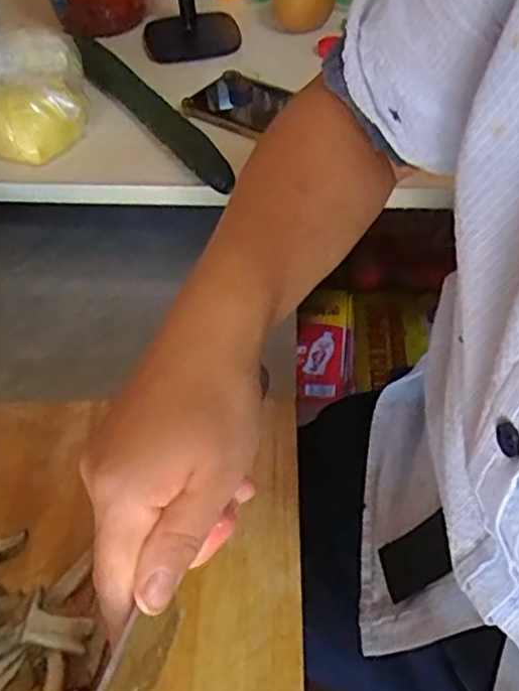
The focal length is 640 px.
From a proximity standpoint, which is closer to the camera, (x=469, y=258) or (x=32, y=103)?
(x=469, y=258)

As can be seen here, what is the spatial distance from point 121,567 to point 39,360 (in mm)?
285

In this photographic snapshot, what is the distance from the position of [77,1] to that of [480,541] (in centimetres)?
68.6

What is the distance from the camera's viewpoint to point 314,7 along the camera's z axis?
2.233 feet

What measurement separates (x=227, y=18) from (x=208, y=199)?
1.046 feet

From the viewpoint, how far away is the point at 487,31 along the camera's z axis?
25.0cm

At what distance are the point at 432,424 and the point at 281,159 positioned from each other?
16.6 cm

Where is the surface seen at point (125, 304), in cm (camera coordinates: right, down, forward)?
(-11.1, -3.5, 53.1)

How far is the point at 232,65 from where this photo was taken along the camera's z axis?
2.117 feet

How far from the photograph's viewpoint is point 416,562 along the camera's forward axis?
356 millimetres

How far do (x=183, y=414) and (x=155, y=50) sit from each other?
1.859 ft

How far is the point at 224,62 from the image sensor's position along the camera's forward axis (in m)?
0.65

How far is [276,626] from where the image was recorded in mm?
342

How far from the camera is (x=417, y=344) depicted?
0.95 m

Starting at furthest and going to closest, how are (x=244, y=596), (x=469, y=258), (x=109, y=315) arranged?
(x=109, y=315) → (x=244, y=596) → (x=469, y=258)

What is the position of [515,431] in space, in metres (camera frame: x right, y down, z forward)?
(0.082, 0.027, 0.204)

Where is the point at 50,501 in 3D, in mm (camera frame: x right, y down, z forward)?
(-127, 94, 399)

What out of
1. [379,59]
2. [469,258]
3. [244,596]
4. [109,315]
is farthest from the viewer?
[109,315]

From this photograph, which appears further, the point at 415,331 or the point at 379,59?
the point at 415,331

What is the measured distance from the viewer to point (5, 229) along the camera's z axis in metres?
0.61

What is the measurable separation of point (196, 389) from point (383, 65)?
0.18 metres

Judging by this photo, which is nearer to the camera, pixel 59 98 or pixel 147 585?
pixel 147 585

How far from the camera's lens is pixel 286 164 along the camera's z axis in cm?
33.5
